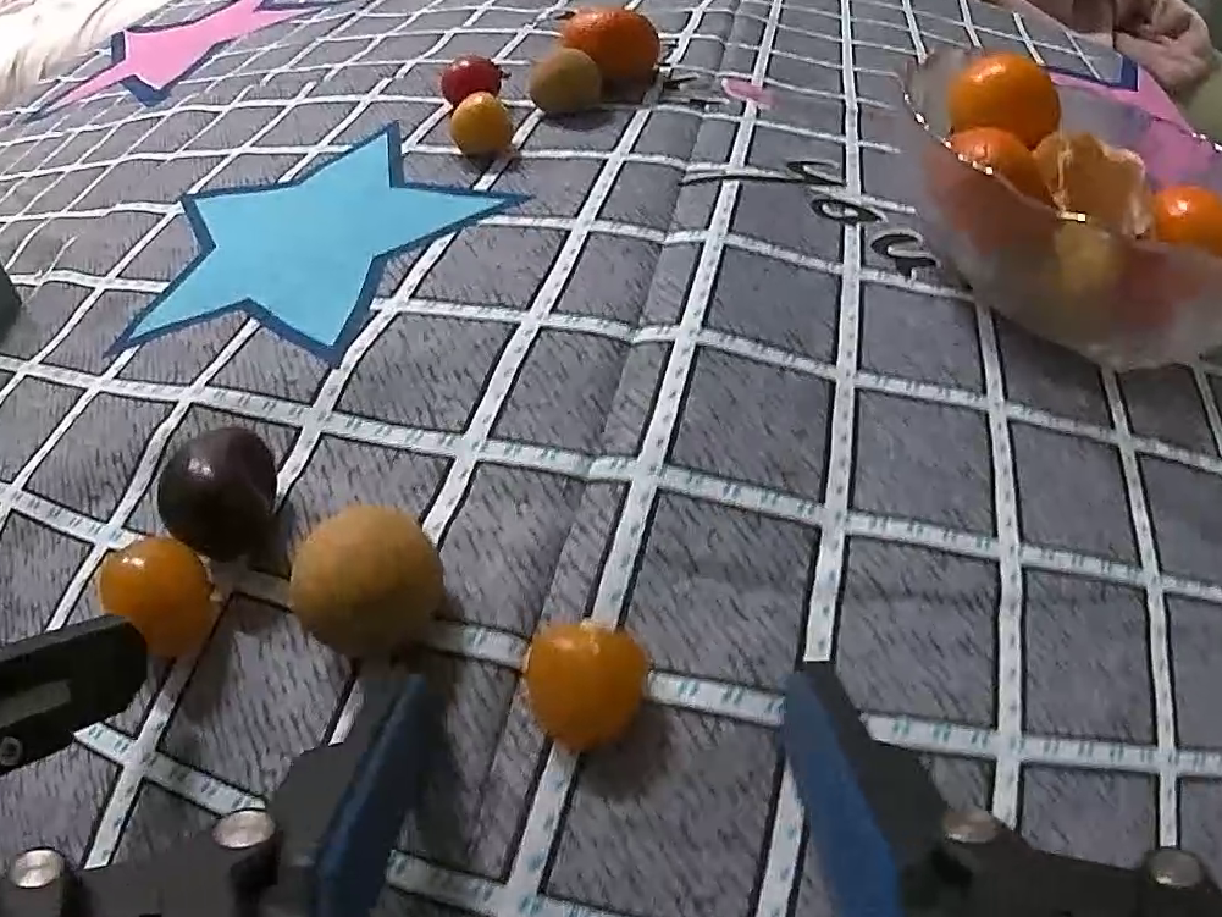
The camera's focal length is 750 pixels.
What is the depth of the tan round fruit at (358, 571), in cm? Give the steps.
True size ≈ 2.5 cm
Edge pixels: (324, 520), (406, 642)
Size in pixels = sqrt((406 - 324)^2 + (642 - 520)^2) = 147 px
Depth = focal length * true size / size in pixels = 750 * 2.5 / 147 = 12.8 cm
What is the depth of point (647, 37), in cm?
25.2
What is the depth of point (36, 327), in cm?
19.7
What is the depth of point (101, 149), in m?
0.28
